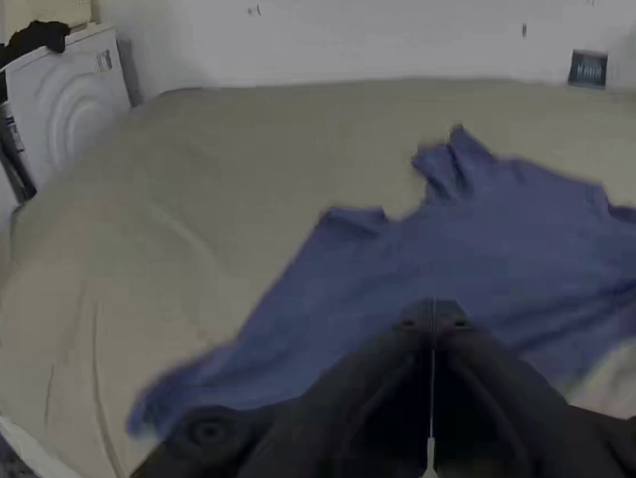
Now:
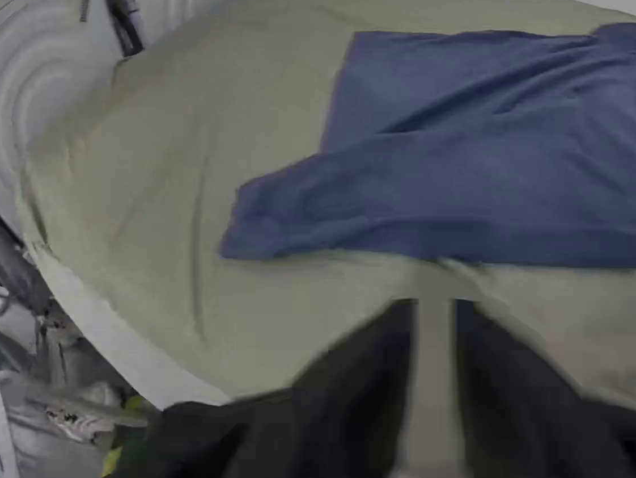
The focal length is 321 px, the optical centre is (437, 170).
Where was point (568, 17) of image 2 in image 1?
[418, 101]
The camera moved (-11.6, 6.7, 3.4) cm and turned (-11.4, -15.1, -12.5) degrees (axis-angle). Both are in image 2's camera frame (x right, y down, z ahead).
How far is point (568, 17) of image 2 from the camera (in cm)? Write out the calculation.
Match in image 1: (418, 101)
Lens distortion: too large to triangulate
Depth ~ 71.0 cm
